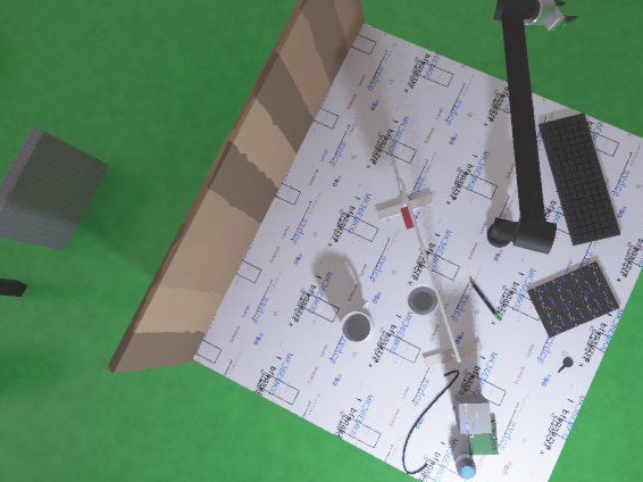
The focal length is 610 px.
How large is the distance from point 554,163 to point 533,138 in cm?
69.9

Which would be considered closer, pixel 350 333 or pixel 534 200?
pixel 534 200

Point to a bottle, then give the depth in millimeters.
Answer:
[465, 466], 1506 millimeters

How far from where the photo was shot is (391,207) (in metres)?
1.737

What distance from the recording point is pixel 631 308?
7.417 feet

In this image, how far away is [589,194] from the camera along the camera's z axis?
1646 mm

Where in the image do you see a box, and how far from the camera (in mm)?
(473, 414), 1436 mm

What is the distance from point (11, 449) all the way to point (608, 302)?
2352 mm

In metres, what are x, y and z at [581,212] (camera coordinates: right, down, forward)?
(0.714, -0.080, 1.646)

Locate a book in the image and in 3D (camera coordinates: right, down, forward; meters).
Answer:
[573,299], at (0.680, 0.158, 1.620)

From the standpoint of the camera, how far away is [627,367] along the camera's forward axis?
7.329 ft

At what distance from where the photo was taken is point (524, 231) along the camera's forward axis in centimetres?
97.6

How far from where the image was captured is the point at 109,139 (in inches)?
106.80

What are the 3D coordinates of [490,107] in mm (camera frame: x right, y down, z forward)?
(488, -386, 1743)

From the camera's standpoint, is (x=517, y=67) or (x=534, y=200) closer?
(x=534, y=200)

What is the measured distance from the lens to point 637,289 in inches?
89.22

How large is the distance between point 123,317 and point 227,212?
1269mm

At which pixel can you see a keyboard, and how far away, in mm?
(578, 180), 1656 mm

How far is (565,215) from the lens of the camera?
1.653 m

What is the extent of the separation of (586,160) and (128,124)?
6.257ft
